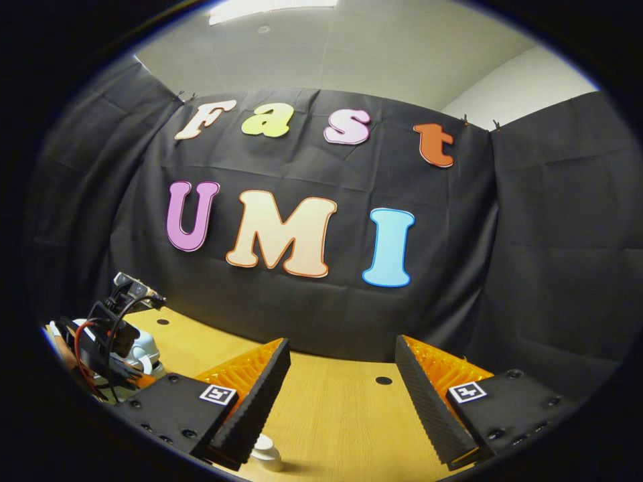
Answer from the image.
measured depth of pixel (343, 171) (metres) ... 0.812
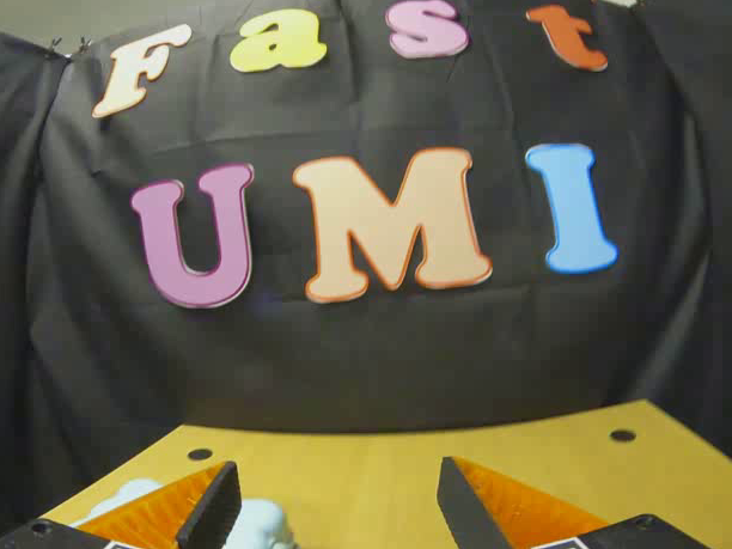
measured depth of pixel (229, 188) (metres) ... 0.664
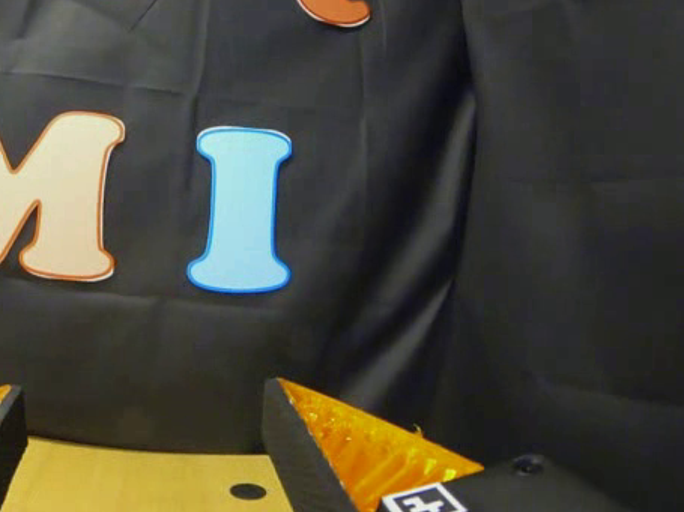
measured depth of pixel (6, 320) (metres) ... 0.633
